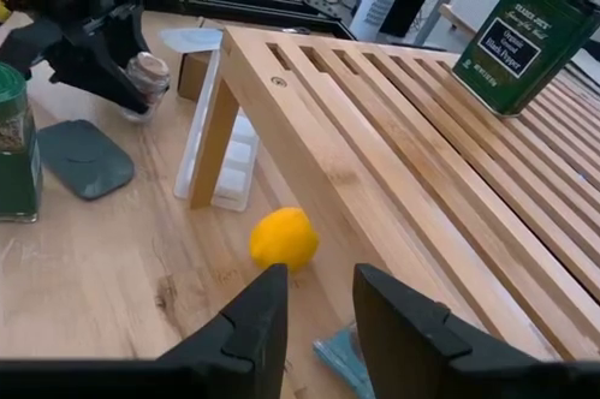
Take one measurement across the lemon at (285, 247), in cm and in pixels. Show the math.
Real size ≈ 5.0 cm
Opposite edges: (267, 215), (297, 268)
Size in pixels = √((297 − 267)² + (268 − 215)²) = 61 px
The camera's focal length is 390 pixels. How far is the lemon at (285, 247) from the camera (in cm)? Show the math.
Distance = focal length × real size / size in pixels = 390 × 5.0 / 61 = 32.0 cm
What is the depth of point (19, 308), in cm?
25.4
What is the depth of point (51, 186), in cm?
31.9
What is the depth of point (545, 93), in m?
0.373
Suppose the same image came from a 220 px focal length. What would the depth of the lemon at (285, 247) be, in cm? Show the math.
Distance = focal length × real size / size in pixels = 220 × 5.0 / 61 = 18.0 cm
